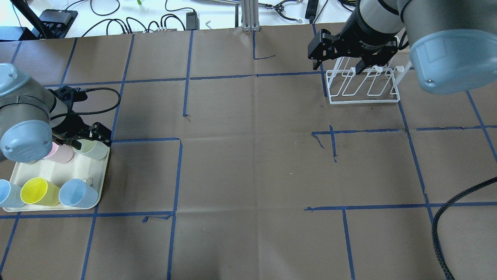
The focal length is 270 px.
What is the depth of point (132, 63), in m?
1.04
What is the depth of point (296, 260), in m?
0.72
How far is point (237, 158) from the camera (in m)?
0.86
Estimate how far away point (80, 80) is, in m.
1.03
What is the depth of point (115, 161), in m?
0.87
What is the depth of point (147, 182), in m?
0.84
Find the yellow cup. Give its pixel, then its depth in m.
(35, 190), 0.800 m
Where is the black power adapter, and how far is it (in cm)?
(193, 22), 119.4 cm
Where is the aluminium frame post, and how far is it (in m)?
(250, 12), 0.991 m
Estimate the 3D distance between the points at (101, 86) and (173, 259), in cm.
67.8
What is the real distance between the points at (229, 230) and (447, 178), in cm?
65.4
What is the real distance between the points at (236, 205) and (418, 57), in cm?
62.2
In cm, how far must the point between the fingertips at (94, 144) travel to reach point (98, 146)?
2.6
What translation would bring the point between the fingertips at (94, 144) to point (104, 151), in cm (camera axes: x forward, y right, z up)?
5.4, 0.0, -2.1
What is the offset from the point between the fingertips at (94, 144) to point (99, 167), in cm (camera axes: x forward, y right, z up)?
6.3, -2.3, -7.3
